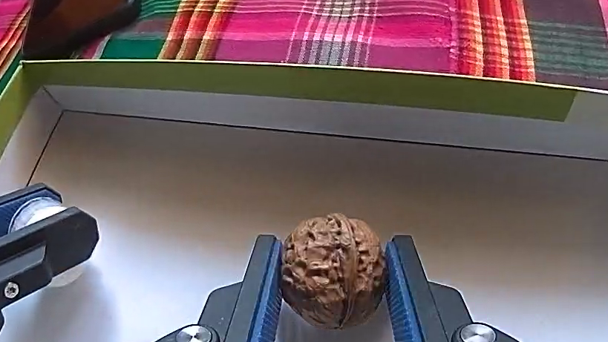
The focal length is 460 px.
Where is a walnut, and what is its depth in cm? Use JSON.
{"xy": [334, 268], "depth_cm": 10.9}
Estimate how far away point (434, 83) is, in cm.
12.2
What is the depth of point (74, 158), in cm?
16.9
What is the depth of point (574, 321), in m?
0.11
